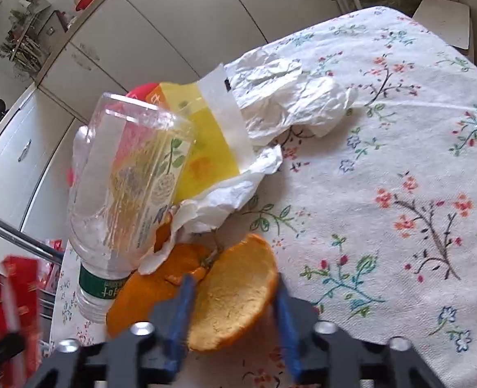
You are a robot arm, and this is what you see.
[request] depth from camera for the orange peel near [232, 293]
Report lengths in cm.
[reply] approx. 11.1cm
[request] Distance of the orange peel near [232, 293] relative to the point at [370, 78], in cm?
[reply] approx. 17.6cm
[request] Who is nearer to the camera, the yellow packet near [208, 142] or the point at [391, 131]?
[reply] the point at [391, 131]
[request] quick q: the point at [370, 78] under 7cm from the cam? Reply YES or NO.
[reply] NO
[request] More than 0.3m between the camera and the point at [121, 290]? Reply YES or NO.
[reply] NO
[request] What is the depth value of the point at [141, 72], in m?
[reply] approx. 1.094m
